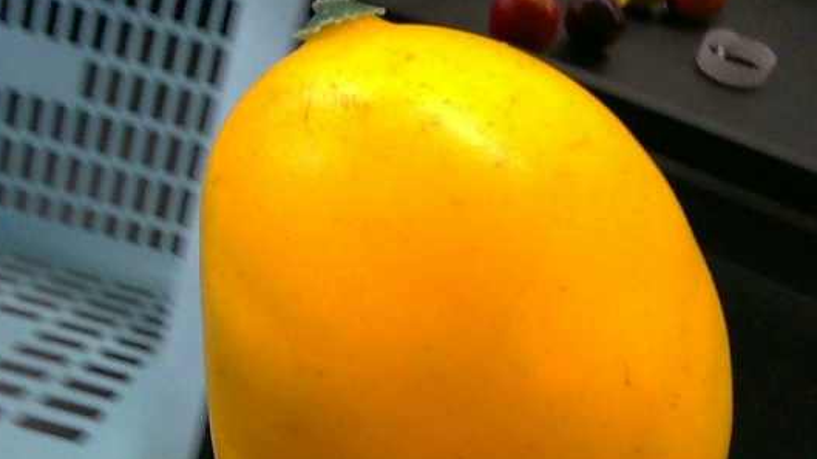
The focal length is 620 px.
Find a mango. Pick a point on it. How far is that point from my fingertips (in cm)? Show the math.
Where the fingertips would meet: at (445, 425), depth ≈ 10.0 cm
Mango: at (459, 328), depth ≈ 5.7 cm
Forward = object depth − fingertip depth = 5.7 − 10.0 = -4.3 cm
Right of the fingertips ≈ -0.2 cm
Down from the fingertips ≈ -1.9 cm
Distance = √(forward² + right² + down²) = √((-4.3)² + (-0.2)² + (-1.9)²) = 4.7 cm
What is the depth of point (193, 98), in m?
0.352
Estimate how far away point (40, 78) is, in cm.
35.1
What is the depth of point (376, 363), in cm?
5.7
